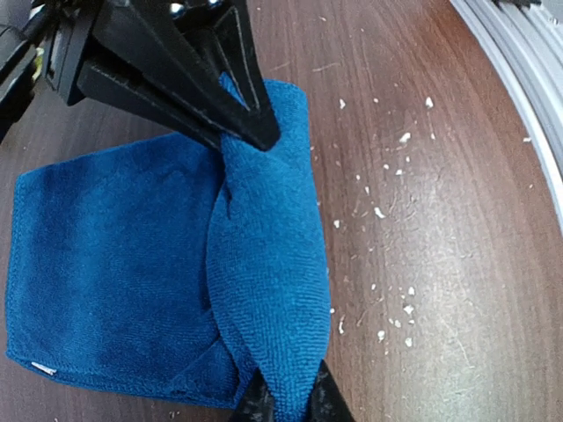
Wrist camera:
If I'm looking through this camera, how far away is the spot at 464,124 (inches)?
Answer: 5.8 inches.
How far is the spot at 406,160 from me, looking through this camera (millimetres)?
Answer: 144 millimetres.
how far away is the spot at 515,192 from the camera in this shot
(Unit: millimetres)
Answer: 131 millimetres.
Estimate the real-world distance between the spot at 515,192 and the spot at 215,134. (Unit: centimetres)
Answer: 15.7 centimetres.
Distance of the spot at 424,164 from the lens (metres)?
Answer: 0.142 metres.
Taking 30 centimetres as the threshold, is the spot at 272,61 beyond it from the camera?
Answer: No.
